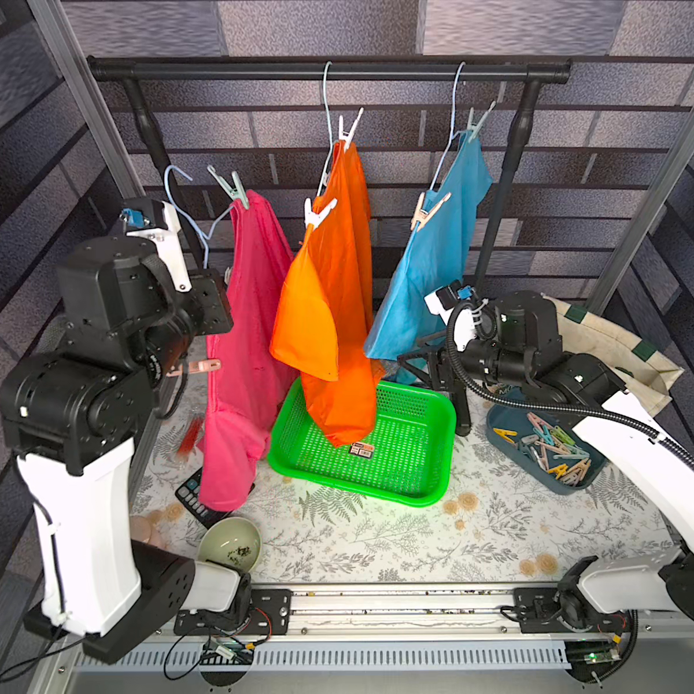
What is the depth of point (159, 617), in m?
0.423
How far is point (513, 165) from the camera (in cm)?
67.7
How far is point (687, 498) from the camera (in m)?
0.419
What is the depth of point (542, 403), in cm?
49.5
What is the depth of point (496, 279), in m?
1.198
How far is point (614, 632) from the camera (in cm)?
71.6
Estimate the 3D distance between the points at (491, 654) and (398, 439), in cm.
42.8
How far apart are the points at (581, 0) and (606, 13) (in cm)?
5.1
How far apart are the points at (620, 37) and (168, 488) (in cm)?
125.3
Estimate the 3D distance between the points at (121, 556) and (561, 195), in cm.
107.5
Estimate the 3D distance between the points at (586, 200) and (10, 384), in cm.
111.8
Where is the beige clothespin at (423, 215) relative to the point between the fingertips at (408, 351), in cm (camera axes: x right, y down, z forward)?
1.5, -19.6, -6.7
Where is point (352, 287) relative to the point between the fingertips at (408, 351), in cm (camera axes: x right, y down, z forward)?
-9.5, -12.7, 15.3
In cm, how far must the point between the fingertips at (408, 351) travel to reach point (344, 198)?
29.5
